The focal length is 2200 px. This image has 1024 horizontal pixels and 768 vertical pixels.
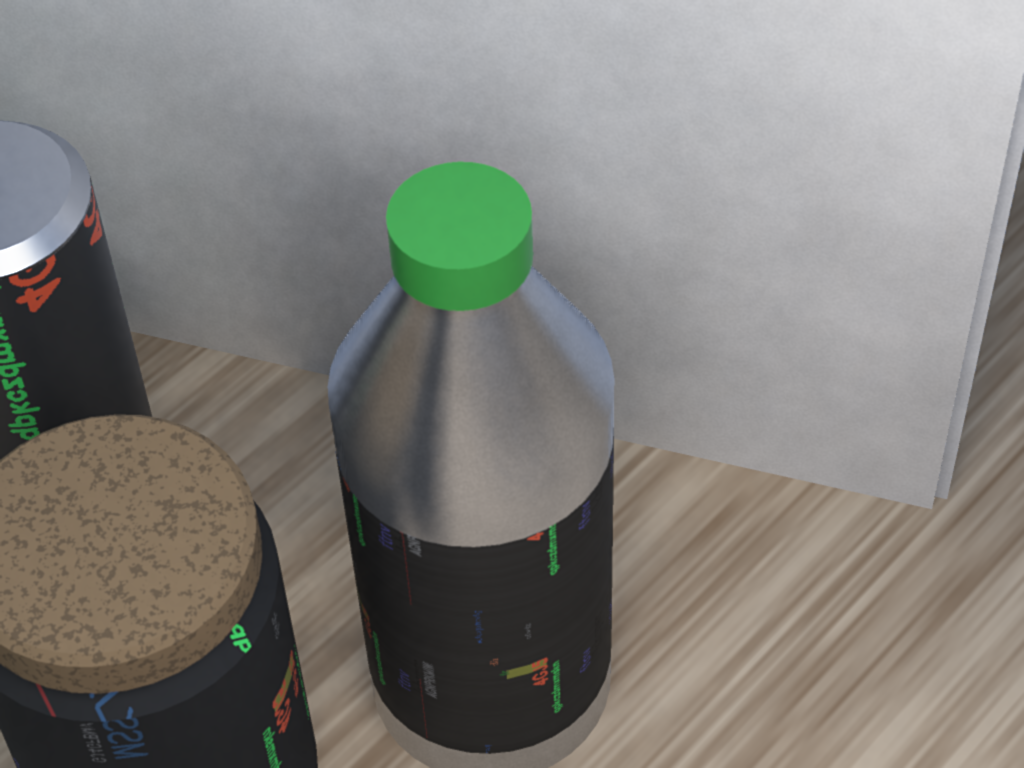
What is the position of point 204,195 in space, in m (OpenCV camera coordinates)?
(-0.086, -0.052, 0.613)

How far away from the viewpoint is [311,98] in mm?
569

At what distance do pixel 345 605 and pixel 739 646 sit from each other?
10.9 centimetres

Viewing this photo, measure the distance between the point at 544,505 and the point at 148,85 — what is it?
0.583ft

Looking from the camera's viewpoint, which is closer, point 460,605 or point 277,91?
point 460,605

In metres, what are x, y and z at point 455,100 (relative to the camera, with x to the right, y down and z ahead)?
(-0.014, -0.071, 0.554)

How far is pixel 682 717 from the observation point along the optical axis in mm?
586

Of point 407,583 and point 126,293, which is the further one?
point 126,293

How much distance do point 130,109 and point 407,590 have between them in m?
0.166

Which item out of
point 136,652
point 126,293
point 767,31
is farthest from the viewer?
point 126,293

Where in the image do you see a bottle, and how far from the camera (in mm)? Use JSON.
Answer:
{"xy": [477, 483], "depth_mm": 475}

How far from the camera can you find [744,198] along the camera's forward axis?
550 mm

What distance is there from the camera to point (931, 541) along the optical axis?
619mm

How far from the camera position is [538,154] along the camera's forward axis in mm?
560

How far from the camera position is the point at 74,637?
18.49 inches

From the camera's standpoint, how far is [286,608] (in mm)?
516

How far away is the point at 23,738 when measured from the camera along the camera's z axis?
0.500m

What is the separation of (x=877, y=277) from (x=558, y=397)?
12.1cm
